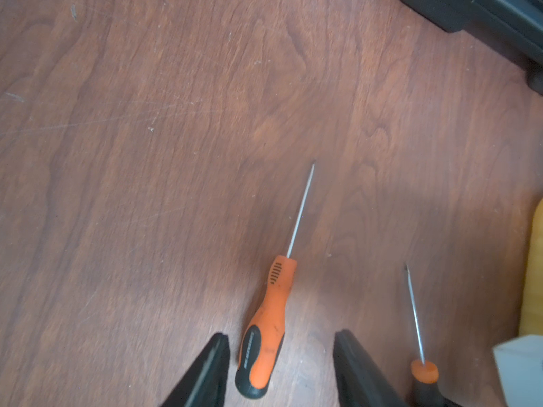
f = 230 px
Let me know how far beyond the spot at pixel x=214, y=325 the spot at pixel x=507, y=154 sits along the viewing direction. (in centimetres)
Answer:
5.0 centimetres.
Let me know how far beyond the spot at pixel x=46, y=308 the spot at pixel x=396, y=142 sits along the viewing direction. (in centimetres)
Answer:
4.7 centimetres.
Let me know how far beyond the spot at pixel x=253, y=345 the spot at pixel x=526, y=194 sits along the viewing direction. (in centimetres)
Answer:
6.8 centimetres.
How far off is the orange screwdriver seen at x=275, y=303 from whoever took this picture, in centimetres?
Answer:
14.8 centimetres.
Give me the direct distance from the orange screwdriver seen at x=275, y=303 to the spot at pixel x=46, y=308. (in centimetres)
Answer:
13.8 centimetres.
The spot at pixel x=14, y=227 — depth, in centimetres?
Answer:
14.5 centimetres.
